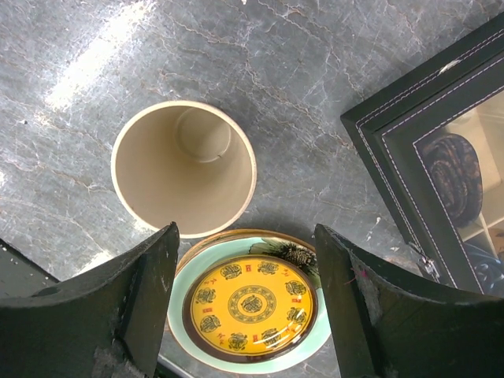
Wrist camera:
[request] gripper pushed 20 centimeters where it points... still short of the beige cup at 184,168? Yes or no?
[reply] no
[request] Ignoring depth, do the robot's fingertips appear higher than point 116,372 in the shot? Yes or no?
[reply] yes
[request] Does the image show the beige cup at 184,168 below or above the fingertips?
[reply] above
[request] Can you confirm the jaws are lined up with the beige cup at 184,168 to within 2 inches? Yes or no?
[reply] no
